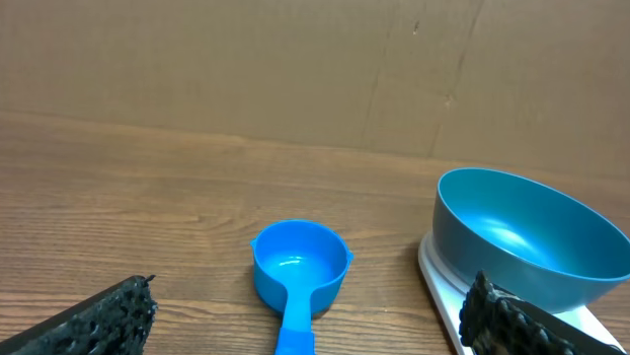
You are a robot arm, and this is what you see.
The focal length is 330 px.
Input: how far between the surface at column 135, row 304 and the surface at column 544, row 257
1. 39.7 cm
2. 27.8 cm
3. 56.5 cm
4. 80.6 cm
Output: 1
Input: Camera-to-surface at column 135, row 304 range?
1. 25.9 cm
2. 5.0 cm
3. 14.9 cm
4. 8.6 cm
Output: 4
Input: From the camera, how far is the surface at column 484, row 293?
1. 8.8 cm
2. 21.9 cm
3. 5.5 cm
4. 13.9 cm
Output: 1
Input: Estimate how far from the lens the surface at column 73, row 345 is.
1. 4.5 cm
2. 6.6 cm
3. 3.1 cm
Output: 2
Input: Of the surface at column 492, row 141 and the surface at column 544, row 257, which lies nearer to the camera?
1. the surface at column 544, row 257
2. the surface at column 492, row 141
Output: 1
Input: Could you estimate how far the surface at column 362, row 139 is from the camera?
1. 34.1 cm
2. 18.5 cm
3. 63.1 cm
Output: 3
